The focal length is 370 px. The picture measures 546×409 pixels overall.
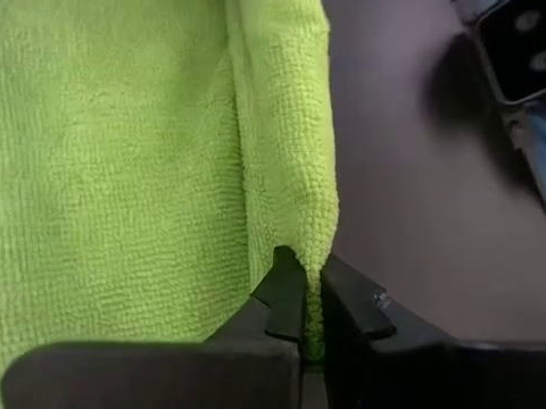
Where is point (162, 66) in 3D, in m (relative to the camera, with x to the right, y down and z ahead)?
(-0.040, -0.049, 0.131)

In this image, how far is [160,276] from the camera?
0.384 feet

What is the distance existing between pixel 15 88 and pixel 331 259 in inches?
4.33

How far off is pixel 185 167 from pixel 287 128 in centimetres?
4.1

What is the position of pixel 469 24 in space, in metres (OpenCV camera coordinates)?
(0.089, -0.082, 0.167)

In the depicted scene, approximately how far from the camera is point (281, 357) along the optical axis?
0.035 meters

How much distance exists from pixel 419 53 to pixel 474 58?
0.101ft

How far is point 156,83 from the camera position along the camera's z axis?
130mm

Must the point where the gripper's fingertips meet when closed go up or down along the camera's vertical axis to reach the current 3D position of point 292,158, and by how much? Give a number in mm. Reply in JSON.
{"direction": "up", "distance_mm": 33}

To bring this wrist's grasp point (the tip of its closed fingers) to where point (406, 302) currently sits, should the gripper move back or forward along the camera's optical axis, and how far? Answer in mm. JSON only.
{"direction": "forward", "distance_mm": 28}

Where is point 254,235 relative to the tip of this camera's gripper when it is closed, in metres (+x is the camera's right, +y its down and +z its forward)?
(-0.016, -0.011, 0.003)

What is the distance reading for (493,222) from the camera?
6.24 inches

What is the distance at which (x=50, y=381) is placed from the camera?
0.115 ft

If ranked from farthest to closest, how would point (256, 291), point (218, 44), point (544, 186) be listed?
1. point (544, 186)
2. point (218, 44)
3. point (256, 291)

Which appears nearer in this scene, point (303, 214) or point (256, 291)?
point (256, 291)

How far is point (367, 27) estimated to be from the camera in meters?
0.154

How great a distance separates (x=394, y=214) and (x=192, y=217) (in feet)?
0.250

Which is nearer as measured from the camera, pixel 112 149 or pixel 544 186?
pixel 112 149

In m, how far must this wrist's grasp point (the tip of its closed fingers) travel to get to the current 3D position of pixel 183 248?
0.041

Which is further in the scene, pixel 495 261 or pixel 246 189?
pixel 495 261

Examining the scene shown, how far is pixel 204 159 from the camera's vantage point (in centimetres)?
12.7

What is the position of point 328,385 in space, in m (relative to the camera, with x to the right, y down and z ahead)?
(0.013, 0.042, 0.085)

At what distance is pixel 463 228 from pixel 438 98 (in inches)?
2.27

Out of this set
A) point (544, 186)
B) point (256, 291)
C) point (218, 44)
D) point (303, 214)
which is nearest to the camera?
point (256, 291)

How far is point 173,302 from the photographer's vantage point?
11.6 centimetres

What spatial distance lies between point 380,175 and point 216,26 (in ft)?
0.272

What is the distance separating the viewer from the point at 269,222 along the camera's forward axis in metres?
0.109
